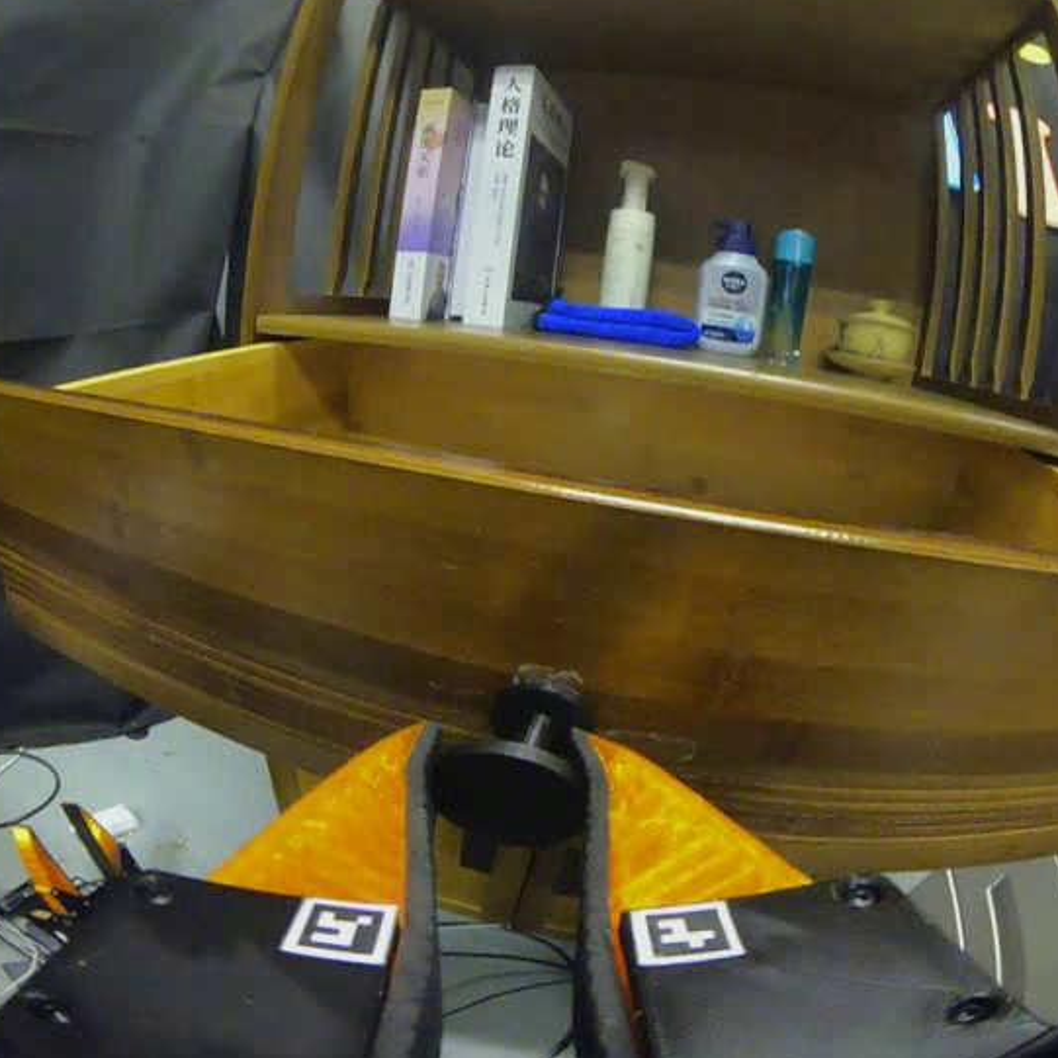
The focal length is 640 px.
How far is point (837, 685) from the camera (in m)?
0.14
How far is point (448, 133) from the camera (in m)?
0.46
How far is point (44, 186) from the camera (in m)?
0.61
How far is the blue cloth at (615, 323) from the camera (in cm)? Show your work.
Actual size ≈ 13.5 cm
Endpoints: (541, 314), (700, 334)
Apparent size = √((700 - 541)² + (334 - 314)²) = 160 px
Depth = focal length × actual size / apparent size = 640 × 13.5 / 160 = 54.0 cm
